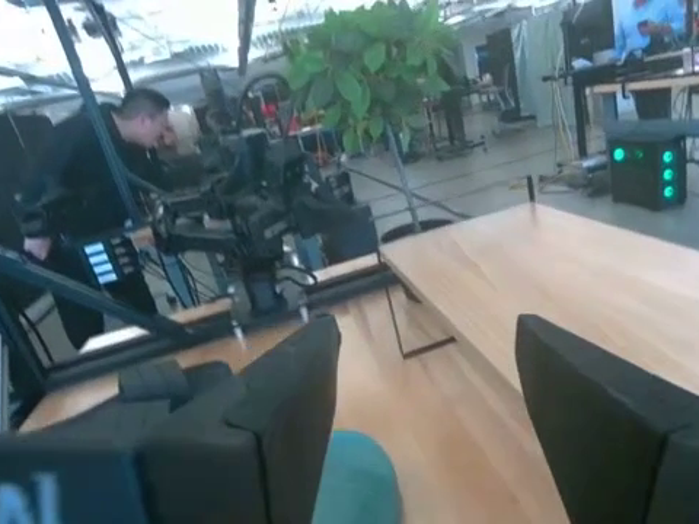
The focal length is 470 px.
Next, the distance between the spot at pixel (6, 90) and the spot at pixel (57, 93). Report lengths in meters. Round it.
0.3
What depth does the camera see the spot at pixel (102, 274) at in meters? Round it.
1.8
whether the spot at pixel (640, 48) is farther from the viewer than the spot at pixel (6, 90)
no
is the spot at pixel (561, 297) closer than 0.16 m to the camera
no
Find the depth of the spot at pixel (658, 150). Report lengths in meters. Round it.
2.4
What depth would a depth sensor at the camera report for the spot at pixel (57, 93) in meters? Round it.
3.2
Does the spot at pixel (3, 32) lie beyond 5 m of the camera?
no
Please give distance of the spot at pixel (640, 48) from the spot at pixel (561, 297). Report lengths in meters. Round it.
2.9
